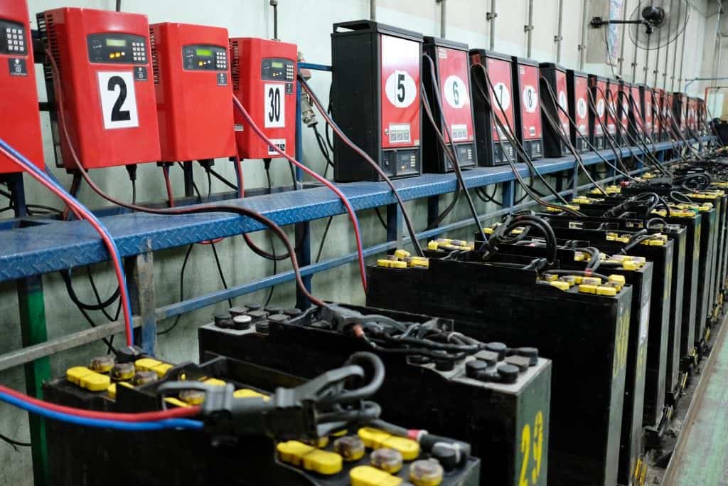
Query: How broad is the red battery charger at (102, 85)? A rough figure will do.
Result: 0.3 meters
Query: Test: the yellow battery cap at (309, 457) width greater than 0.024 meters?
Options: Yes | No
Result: Yes
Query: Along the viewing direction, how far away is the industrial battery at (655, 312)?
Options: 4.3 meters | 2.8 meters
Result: 2.8 meters
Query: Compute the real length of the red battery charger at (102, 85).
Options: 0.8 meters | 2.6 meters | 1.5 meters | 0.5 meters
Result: 0.5 meters
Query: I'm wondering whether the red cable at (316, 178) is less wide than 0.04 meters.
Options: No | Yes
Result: Yes
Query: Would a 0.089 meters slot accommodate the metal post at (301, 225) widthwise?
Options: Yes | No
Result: Yes
